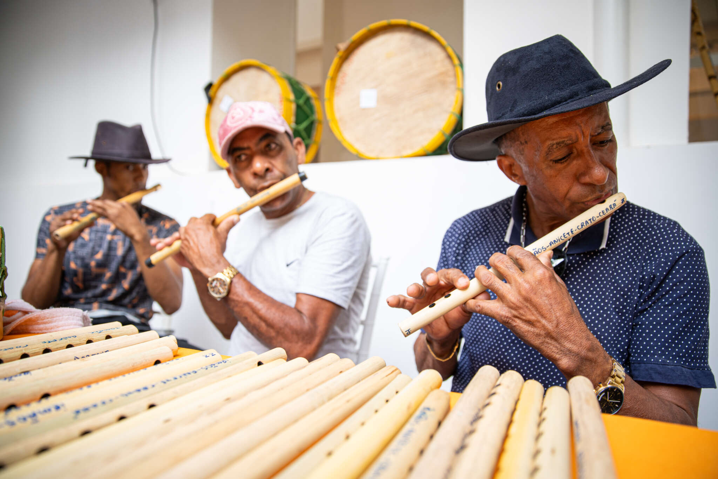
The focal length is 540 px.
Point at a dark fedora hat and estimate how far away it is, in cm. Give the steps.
Pixel: (537, 91)
Edge pixels: (449, 143), (668, 61)
Span in the image = sqrt((668 - 449)^2 + (143 - 61)^2) = 234 px
Actual span: about 39.0 cm
Distance = focal length * actual span / span in the image = 540 * 39.0 / 234 = 90.0 cm
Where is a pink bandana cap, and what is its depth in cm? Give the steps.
Pixel: (249, 120)
Edge pixels: (217, 133), (278, 112)
Span in the image = sqrt((278 - 217)^2 + (133 - 112)^2) = 65 px
Actual span: about 16.0 cm
Distance = focal length * actual span / span in the image = 540 * 16.0 / 65 = 132.9 cm
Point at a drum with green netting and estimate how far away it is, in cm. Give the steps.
Pixel: (269, 91)
Edge pixels: (209, 91), (321, 113)
Span in the image = sqrt((321 - 209)^2 + (113 - 91)^2) = 114 px
Actual span: about 41.0 cm
Distance = focal length * actual span / span in the image = 540 * 41.0 / 114 = 194.2 cm
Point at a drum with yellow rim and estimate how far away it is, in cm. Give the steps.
Pixel: (395, 91)
Edge pixels: (341, 141), (448, 44)
Span in the image = sqrt((448 - 341)^2 + (141 - 44)^2) = 144 px
Actual span: about 44.8 cm
Distance = focal length * actual span / span in the image = 540 * 44.8 / 144 = 168.0 cm
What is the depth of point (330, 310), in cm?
118.1
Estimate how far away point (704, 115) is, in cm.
184.5
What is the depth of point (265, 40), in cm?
241.3
